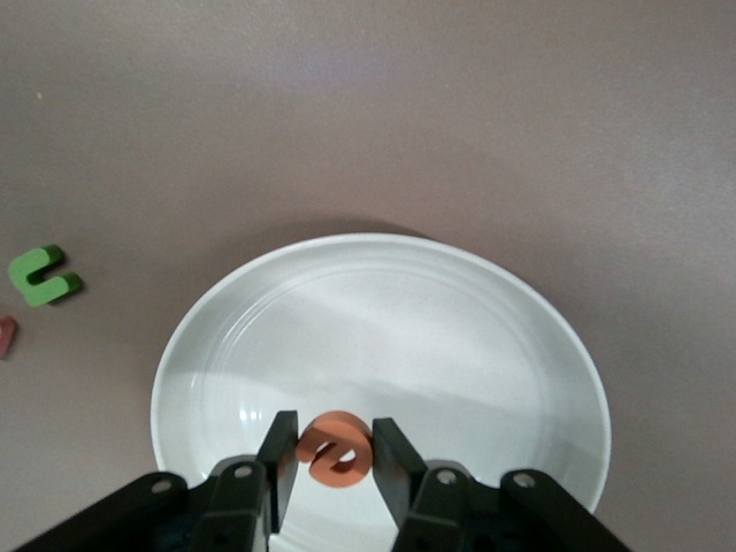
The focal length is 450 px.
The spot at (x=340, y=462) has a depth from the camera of 153mm.
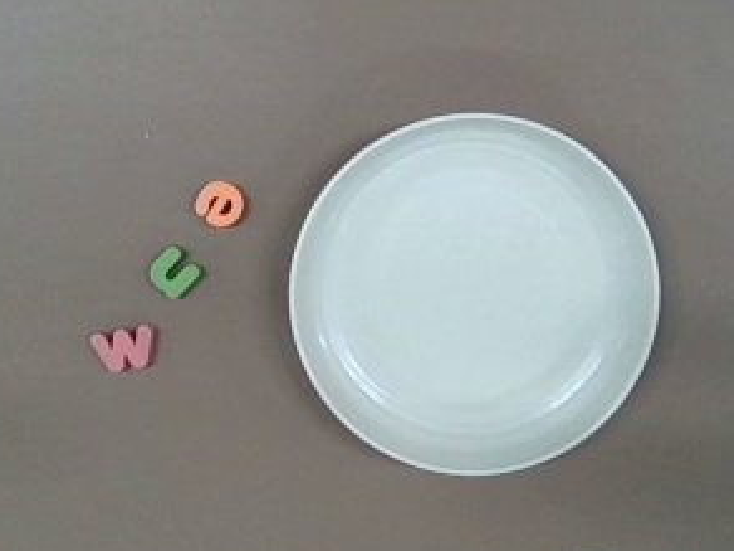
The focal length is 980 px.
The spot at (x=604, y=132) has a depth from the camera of 531mm.
